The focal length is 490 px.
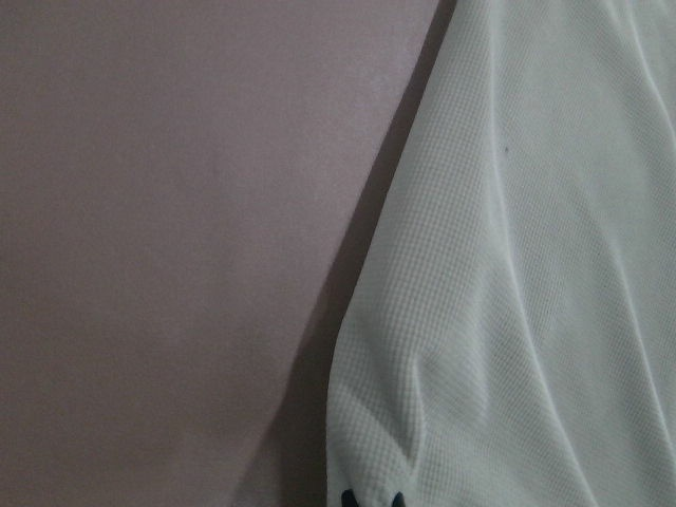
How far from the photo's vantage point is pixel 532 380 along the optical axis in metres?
0.213

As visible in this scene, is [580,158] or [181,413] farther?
[580,158]

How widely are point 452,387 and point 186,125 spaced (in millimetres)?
135

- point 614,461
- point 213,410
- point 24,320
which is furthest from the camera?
point 614,461

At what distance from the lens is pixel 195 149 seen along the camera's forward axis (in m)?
0.168

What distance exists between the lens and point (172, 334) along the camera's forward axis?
15.7 centimetres

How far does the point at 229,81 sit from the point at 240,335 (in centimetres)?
9.0

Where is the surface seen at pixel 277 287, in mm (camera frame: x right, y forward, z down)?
(-22, 175, 11)

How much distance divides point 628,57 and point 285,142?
0.761ft

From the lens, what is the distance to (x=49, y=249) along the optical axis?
0.470 ft

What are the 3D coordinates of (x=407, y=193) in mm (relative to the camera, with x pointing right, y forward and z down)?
(27, 190, -24)

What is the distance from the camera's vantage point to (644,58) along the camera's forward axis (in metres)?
0.311

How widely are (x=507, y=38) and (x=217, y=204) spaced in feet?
0.560

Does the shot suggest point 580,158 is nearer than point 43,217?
No

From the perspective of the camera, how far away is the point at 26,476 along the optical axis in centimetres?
13.4

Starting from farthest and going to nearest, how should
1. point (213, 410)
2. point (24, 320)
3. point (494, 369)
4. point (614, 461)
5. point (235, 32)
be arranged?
point (614, 461), point (494, 369), point (235, 32), point (213, 410), point (24, 320)

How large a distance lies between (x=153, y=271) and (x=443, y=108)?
13.1 cm

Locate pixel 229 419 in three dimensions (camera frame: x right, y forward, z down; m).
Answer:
(-0.036, 0.161, 0.054)

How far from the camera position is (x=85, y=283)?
5.77 inches

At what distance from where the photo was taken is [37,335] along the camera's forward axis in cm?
13.9

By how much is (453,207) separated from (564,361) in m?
0.104

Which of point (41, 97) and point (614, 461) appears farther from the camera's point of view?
point (614, 461)

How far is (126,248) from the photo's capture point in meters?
0.153
